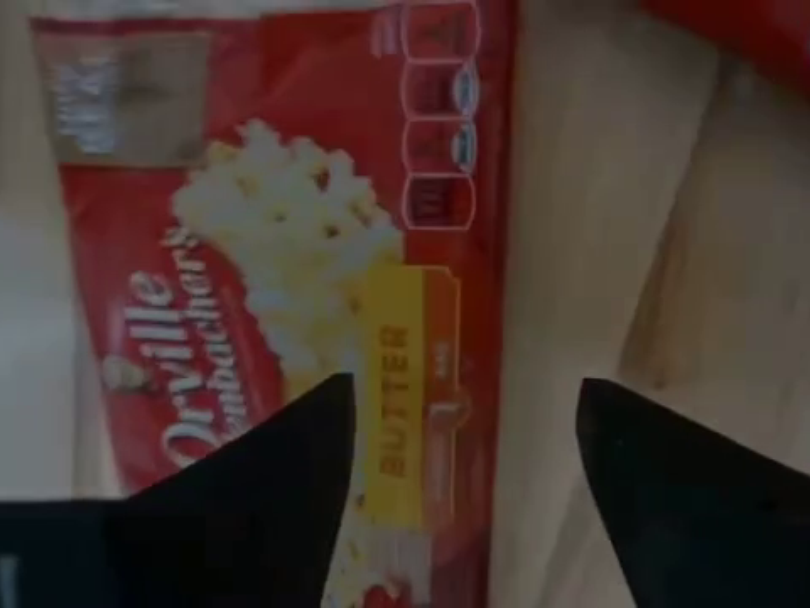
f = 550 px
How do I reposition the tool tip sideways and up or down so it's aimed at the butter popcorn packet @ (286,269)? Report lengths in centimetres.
Left 4.1 cm / up 2.2 cm
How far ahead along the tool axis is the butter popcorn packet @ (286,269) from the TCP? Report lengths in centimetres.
Around 2.0 cm
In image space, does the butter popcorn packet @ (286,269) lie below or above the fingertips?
Above
